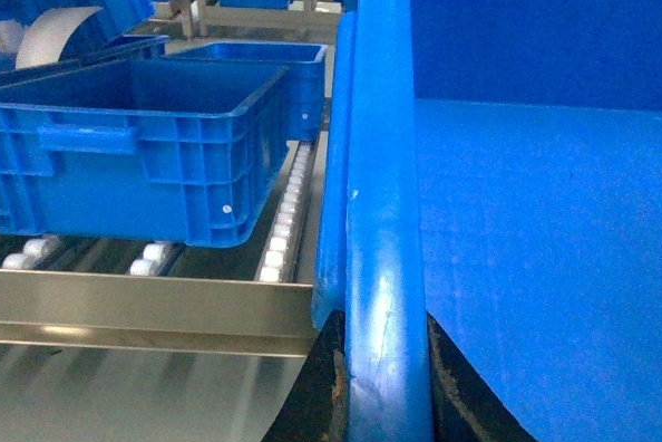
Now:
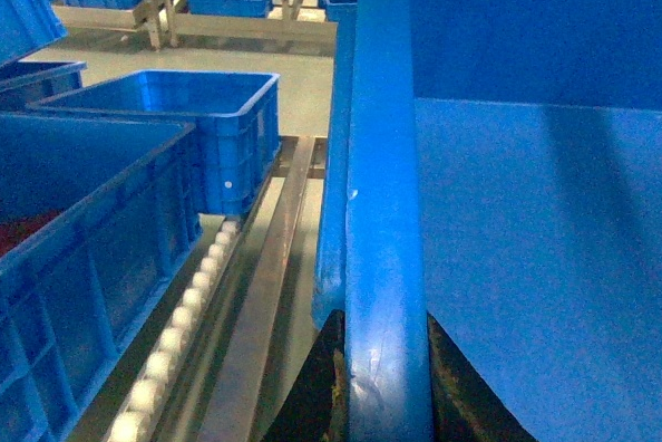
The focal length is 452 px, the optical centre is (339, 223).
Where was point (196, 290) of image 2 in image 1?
[299, 180]
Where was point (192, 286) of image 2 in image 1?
[294, 180]
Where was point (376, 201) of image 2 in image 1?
moved
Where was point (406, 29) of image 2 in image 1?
moved
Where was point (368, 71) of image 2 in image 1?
moved
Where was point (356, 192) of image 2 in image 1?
moved
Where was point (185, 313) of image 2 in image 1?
[297, 191]
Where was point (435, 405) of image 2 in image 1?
on the gripper
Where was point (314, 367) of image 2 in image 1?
on the gripper
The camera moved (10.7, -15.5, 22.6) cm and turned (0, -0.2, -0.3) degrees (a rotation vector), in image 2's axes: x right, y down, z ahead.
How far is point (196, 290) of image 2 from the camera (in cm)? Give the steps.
Same point in image 1: (299, 180)
Lens distortion: small
Without the rotation = (299, 180) rotated by (0, 0.2, 0.3) degrees = (301, 180)
Parallax in y = 180 - 290 = -110 px
Pixels from centre = 180 - 223 = -43 px
Depth = (focal length * move down - pixels from centre * move ahead) / parallax = (452 * (-15.5) - (-43) * 22.6) / (-110) = (-7006 - (-971.8)) / (-110) = -6034.2 / (-110) = 54.9 cm
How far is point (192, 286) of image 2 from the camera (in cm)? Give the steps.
Same point in image 1: (294, 180)
Lens distortion: small
Without the rotation = (294, 180) rotated by (0, 0.2, 0.3) degrees = (296, 180)
Parallax in y = 180 - 286 = -106 px
Pixels from centre = 180 - 223 = -43 px
Depth = (focal length * move down - pixels from centre * move ahead) / parallax = (452 * (-15.5) - (-43) * 22.6) / (-106) = (-7006 - (-971.8)) / (-106) = -6034.2 / (-106) = 56.9 cm
